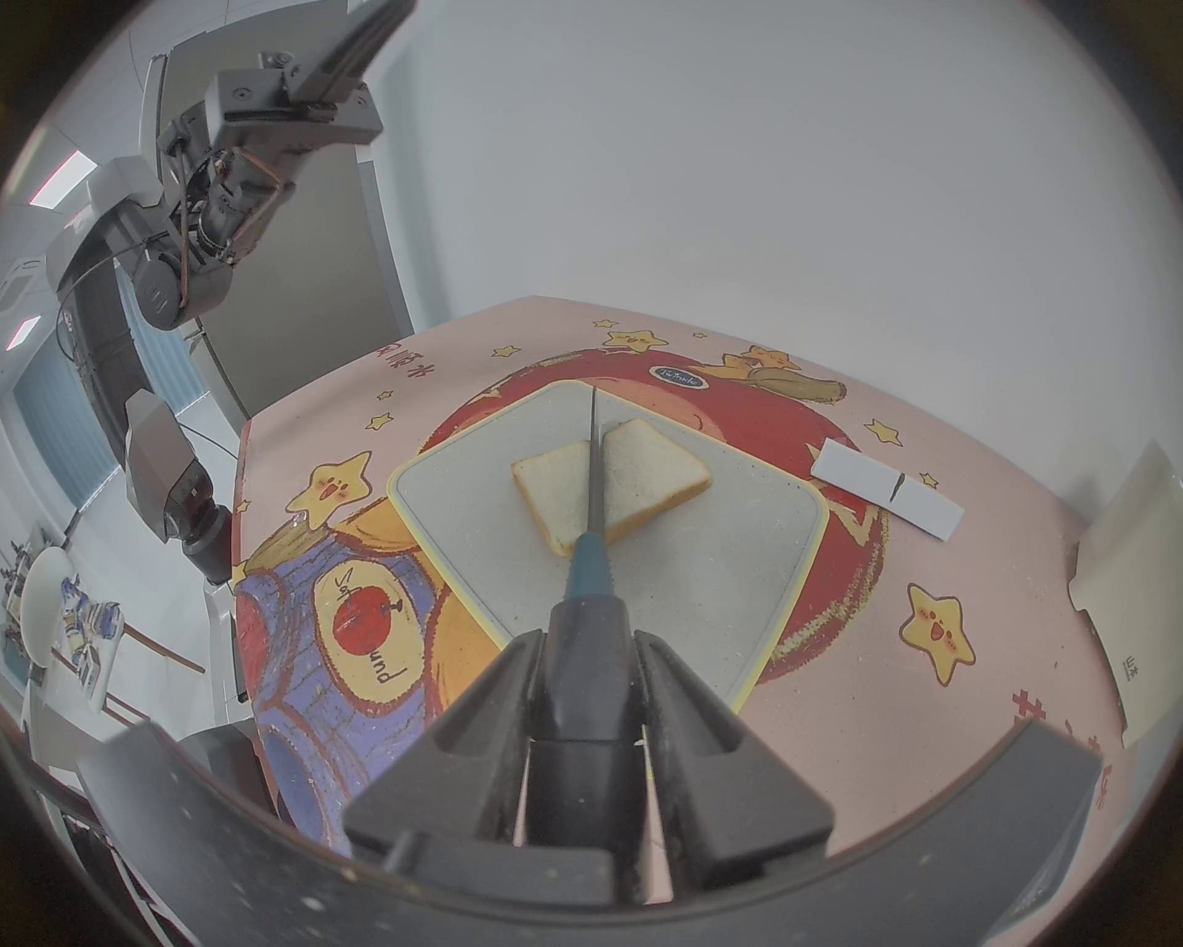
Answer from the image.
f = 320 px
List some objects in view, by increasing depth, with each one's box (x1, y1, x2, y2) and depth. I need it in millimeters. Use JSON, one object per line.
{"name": "gray cutting board", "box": [388, 381, 828, 708], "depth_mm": 152}
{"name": "white rectangular block", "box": [811, 438, 901, 507], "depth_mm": 181}
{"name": "white bread slice", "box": [511, 418, 712, 558], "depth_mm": 193}

